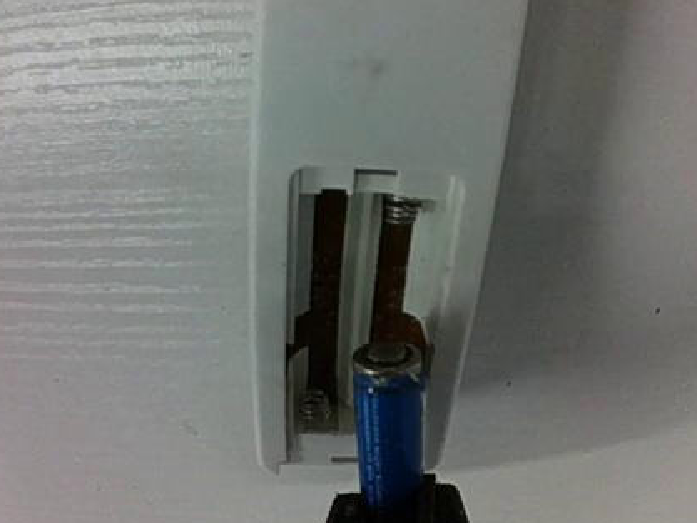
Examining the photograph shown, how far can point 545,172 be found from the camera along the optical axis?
0.102 metres

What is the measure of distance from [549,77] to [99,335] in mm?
101

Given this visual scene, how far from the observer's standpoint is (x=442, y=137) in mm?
76

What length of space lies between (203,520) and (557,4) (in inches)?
5.83

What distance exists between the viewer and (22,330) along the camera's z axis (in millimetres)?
111

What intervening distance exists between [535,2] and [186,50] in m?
0.059

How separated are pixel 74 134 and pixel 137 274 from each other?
1.16 inches

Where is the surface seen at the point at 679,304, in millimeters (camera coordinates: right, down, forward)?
(77, 11, 119)

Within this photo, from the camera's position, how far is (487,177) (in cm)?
8.0

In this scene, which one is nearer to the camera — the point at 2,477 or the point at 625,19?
the point at 625,19

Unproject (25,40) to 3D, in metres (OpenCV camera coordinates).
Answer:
(-0.057, -0.037, 0.084)

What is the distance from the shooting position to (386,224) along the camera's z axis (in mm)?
87

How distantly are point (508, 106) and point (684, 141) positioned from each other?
0.169 ft

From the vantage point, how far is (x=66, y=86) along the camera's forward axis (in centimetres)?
8.9

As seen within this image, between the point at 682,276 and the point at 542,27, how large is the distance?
6.7 cm

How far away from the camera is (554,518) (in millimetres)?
154

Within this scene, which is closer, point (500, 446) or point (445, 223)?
point (445, 223)

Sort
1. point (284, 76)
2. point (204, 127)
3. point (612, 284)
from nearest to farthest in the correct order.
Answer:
point (284, 76) < point (204, 127) < point (612, 284)

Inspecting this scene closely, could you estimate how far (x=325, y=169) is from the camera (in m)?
0.078

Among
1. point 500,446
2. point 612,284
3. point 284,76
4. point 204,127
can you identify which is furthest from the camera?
point 500,446

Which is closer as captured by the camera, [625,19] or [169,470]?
[625,19]

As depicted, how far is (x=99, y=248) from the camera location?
0.103 m

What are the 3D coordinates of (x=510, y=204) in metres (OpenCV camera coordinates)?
(0.030, -0.011, 0.104)
